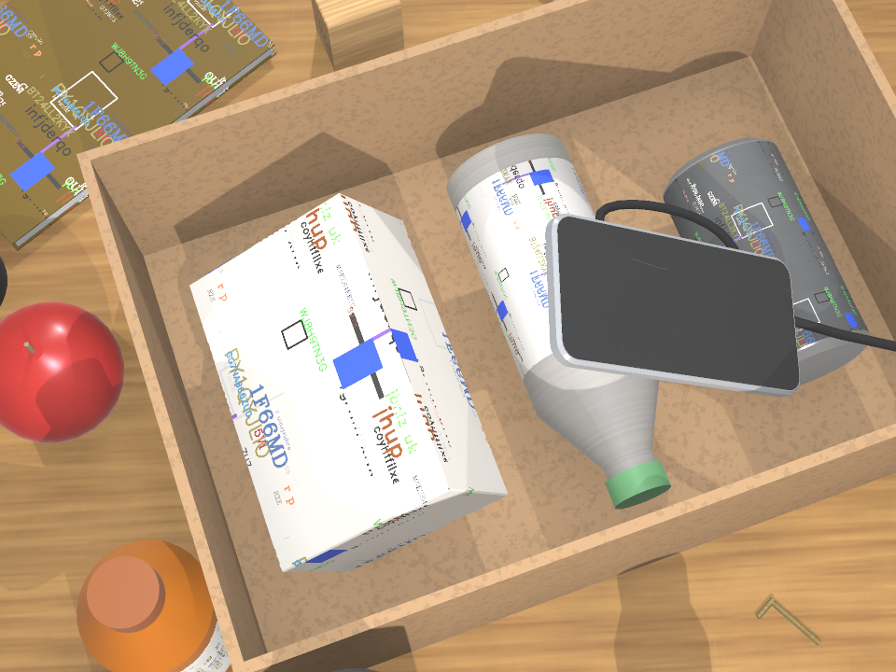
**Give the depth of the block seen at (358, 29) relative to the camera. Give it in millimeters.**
about 777 millimeters

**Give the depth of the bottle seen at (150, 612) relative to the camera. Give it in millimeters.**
about 567 millimeters

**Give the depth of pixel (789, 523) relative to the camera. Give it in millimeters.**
about 717 millimeters

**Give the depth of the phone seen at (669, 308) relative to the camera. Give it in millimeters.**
about 630 millimeters

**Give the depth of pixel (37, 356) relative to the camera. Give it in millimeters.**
about 680 millimeters

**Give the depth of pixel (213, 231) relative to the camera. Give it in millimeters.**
about 770 millimeters

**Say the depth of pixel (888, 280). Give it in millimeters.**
about 729 millimeters

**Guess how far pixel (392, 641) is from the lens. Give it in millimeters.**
about 640 millimeters

